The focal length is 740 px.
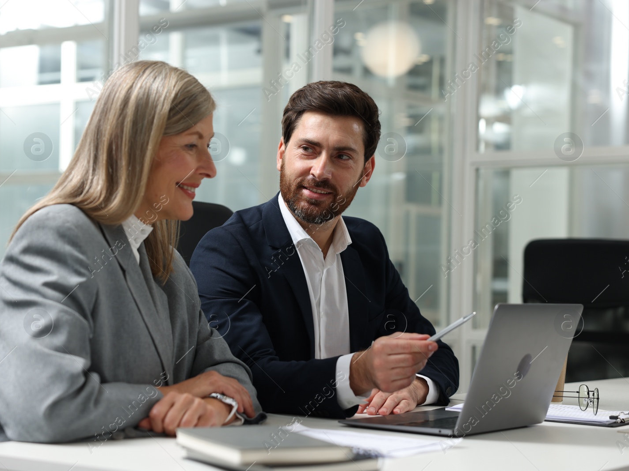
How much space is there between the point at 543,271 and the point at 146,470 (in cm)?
251

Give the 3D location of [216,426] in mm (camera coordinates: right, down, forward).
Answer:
(-172, 336, 1304)

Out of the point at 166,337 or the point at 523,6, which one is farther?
the point at 523,6

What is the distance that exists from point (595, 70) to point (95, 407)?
383 cm

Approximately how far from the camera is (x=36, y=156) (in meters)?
2.81

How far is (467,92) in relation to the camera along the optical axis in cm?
460

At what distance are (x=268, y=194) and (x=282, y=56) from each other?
0.74 m

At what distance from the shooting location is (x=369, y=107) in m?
2.17

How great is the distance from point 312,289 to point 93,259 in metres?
0.84

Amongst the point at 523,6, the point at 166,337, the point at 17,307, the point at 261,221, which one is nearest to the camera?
the point at 17,307

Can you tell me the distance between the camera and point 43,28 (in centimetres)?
279

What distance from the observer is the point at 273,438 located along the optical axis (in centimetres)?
103

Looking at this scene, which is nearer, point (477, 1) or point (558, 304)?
point (558, 304)

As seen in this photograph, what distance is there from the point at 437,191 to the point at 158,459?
12.3ft

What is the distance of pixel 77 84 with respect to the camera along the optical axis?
9.55 ft

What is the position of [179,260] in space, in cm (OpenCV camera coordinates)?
(-30, 6, 162)

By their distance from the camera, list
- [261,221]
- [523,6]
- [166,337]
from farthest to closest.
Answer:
[523,6] > [261,221] > [166,337]

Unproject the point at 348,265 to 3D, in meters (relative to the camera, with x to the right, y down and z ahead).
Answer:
(0.09, 0.09, 2.10)

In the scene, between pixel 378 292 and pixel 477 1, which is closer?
pixel 378 292

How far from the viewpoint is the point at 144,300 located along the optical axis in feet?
4.50

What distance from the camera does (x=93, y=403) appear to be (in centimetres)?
116

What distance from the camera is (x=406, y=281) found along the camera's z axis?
4.54 m

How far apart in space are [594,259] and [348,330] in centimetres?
157
